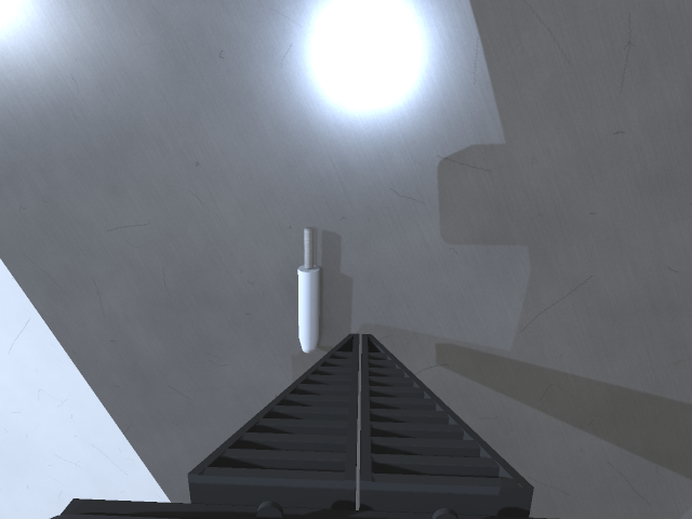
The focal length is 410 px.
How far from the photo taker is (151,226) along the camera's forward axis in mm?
191

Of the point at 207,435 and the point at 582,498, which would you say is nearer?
the point at 582,498

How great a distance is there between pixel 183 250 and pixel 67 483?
7.67 inches

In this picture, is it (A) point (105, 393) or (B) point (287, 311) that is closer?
(B) point (287, 311)

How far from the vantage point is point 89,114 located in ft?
0.586

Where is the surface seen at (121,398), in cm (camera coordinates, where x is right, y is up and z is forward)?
(-12.5, -7.8, 23.1)

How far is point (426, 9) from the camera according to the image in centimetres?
14.3

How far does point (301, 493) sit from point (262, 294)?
0.115 meters

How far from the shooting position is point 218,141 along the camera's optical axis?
17.2 centimetres

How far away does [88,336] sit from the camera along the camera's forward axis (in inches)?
8.68

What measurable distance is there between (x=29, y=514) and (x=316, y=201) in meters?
0.306

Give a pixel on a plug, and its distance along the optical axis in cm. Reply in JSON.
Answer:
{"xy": [308, 296], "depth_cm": 17.8}

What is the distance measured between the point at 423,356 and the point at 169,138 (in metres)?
0.146

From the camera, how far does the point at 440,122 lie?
15.4cm

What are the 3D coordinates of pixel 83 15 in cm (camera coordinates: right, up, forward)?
(-10.5, 9.7, 16.5)

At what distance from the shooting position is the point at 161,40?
0.534 feet

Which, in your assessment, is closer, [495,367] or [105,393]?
[495,367]

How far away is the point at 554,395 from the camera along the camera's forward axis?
0.181m
